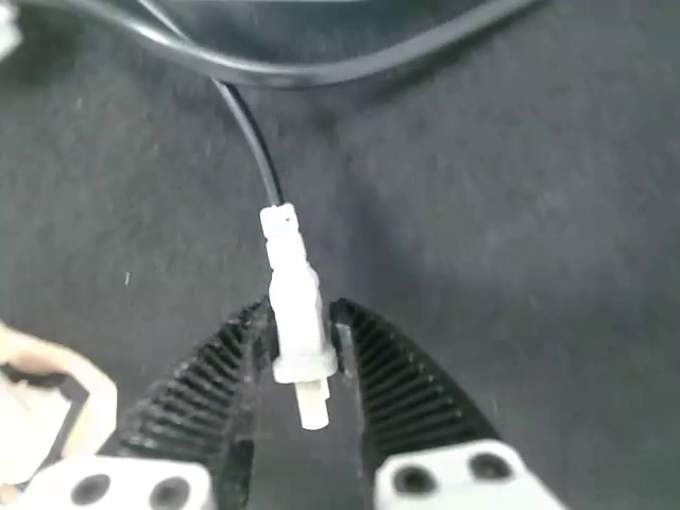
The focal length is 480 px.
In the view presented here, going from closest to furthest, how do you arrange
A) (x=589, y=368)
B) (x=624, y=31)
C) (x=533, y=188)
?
(x=624, y=31)
(x=533, y=188)
(x=589, y=368)

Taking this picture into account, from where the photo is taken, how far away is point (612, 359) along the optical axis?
0.154 meters

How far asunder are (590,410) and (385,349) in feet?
0.329

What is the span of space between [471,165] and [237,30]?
0.223 feet

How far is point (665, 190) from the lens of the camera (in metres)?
0.125

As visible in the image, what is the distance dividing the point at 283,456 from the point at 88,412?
0.078 meters

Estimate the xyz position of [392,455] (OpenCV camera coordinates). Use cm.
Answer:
(1.0, 3.5, 8.2)

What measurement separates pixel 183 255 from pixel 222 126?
4.5cm

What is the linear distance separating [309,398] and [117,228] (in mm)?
81

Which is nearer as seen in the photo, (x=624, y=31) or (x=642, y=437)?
(x=624, y=31)

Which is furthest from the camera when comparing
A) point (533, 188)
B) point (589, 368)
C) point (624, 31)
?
point (589, 368)

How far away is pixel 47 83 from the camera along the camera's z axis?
13.0 cm

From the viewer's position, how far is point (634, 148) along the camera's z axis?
121mm

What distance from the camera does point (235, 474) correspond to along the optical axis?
0.085 meters

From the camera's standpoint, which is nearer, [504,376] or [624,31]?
[624,31]

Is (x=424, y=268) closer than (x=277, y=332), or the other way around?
(x=277, y=332)

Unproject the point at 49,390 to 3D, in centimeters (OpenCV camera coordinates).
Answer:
(-10.7, 5.4, 18.3)

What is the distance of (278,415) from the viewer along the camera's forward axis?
0.185 m

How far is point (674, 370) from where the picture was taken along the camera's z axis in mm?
154

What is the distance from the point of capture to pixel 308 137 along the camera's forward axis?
129 millimetres

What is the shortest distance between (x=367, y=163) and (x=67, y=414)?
0.150 metres

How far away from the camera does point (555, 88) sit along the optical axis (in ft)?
0.381

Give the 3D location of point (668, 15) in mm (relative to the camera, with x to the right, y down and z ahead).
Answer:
(74, -51, 106)
